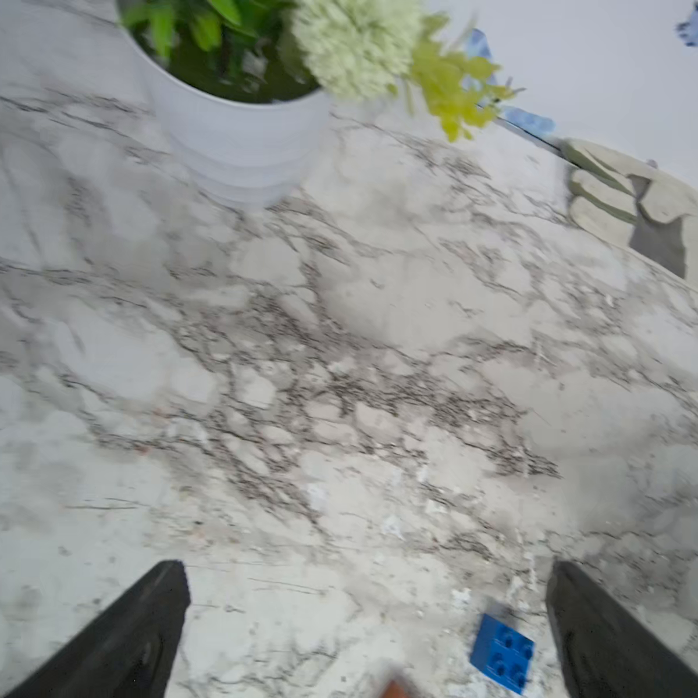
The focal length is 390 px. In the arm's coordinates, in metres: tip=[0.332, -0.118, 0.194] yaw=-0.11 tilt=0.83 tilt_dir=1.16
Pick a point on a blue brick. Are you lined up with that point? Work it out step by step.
Blue brick: at (501, 650)
Spot straight below the gripper: (279, 523)
Offset right in the image ≈ 0.146 m
Offset up in the image ≈ -0.076 m
Image right, in the arm's axes = (cos(yaw), sin(yaw)) = (cos(-0.11), sin(-0.11)) = (0.994, -0.110)
Image up, in the arm's axes = (-sin(yaw), cos(yaw)) = (0.110, 0.994)
Move = offset right · image right + offset up · image up = 0.146 · (0.994, -0.110) + (-0.076) · (0.110, 0.994) = (0.137, -0.092) m
New position = tip + move = (0.332, -0.118) + (0.137, -0.092) = (0.469, -0.210) m
Length of the move = √(0.137² + (-0.092)²) = 0.165 m
Lined up (within 0.02 m)? 0.165 ≥ 0.02, so no
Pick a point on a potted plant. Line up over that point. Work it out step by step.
Potted plant: at (245, 66)
Spot straight below the gripper: (279, 523)
Offset right in the image ≈ -0.044 m
Offset up in the image ≈ 0.247 m
Image right, in the arm's axes = (cos(yaw), sin(yaw)) = (cos(-0.11), sin(-0.11)) = (0.994, -0.110)
Image up, in the arm's axes = (-sin(yaw), cos(yaw)) = (0.110, 0.994)
Move = offset right · image right + offset up · image up = -0.044 · (0.994, -0.110) + 0.247 · (0.110, 0.994) = (-0.017, 0.250) m
New position = tip + move = (0.332, -0.118) + (-0.017, 0.250) = (0.315, 0.132) m
Length of the move = √((-0.017)² + 0.250²) = 0.251 m
Lined up already (within 0.02 m)? 0.251 ≥ 0.02, so no
